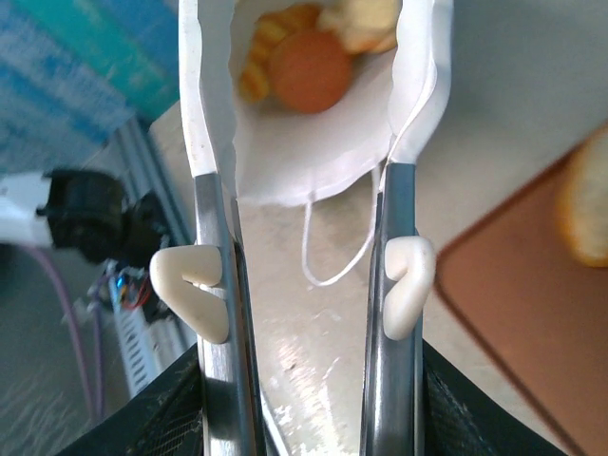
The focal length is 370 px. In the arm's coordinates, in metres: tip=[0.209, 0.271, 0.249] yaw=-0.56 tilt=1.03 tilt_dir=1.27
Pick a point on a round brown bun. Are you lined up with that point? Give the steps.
Round brown bun: at (310, 67)
Where the gripper would land if it went straight down: (434, 401)
Gap right in the picture ≈ -0.076 m
Gap up in the picture ≈ 0.349 m
Picture right, in the arm's axes = (cos(yaw), sin(yaw)) = (cos(-0.56), sin(-0.56)) = (0.847, -0.531)
Picture up, in the arm's axes = (-sin(yaw), cos(yaw)) = (0.531, 0.847)
Move = gap right * picture right + gap up * picture up = -0.076 * (0.847, -0.531) + 0.349 * (0.531, 0.847) = (0.121, 0.336) m
Target = tip + move = (0.209, 0.271) + (0.121, 0.336) = (0.330, 0.607) m
Distance to move = sqrt(0.121^2 + 0.336^2) = 0.357 m
Lined up (within 0.02 m)? 0.357 >= 0.02, so no
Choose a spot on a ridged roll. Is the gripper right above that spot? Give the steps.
Ridged roll: at (258, 52)
Where the gripper would land if it went straight down: (434, 401)
Gap right in the picture ≈ -0.130 m
Gap up in the picture ≈ 0.371 m
Picture right, in the arm's axes = (cos(yaw), sin(yaw)) = (cos(-0.56), sin(-0.56)) = (0.847, -0.531)
Picture up, in the arm's axes = (-sin(yaw), cos(yaw)) = (0.531, 0.847)
Move = gap right * picture right + gap up * picture up = -0.130 * (0.847, -0.531) + 0.371 * (0.531, 0.847) = (0.087, 0.383) m
Target = tip + move = (0.209, 0.271) + (0.087, 0.383) = (0.296, 0.654) m
Distance to move = sqrt(0.087^2 + 0.383^2) = 0.393 m
Lined up (within 0.02 m)? 0.393 >= 0.02, so no
